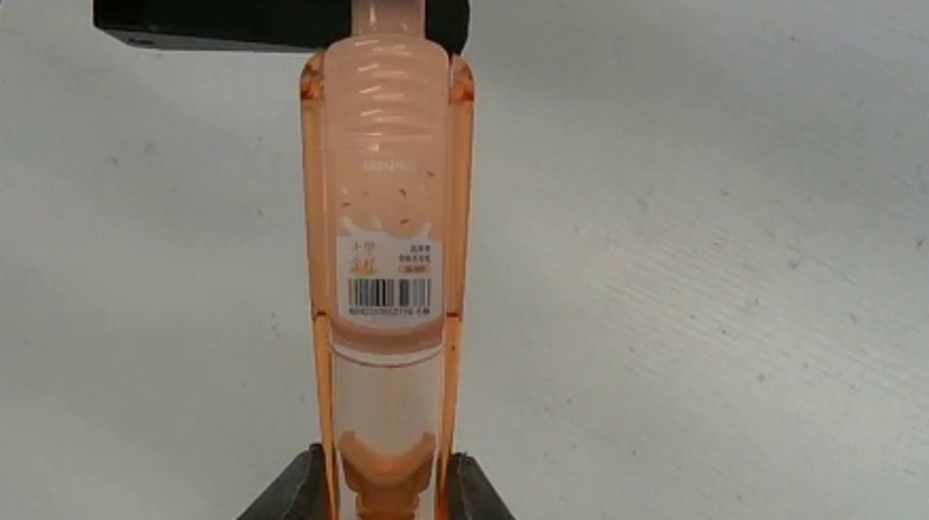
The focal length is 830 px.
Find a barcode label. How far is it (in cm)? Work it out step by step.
Location: (369, 292)
Edges: (350, 296), (430, 296)
Size in the image = 430 - 350 = 80 px
Real size: about 1.3 cm
Depth = focal length * real size / size in the image = 830 * 1.3 / 80 = 13.5 cm
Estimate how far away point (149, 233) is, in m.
0.40
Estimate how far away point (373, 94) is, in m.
0.12
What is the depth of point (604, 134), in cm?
35.3
